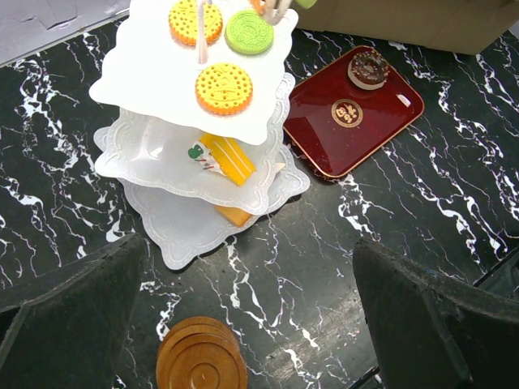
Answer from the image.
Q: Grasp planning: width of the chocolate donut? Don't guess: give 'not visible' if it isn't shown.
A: 2.8 in
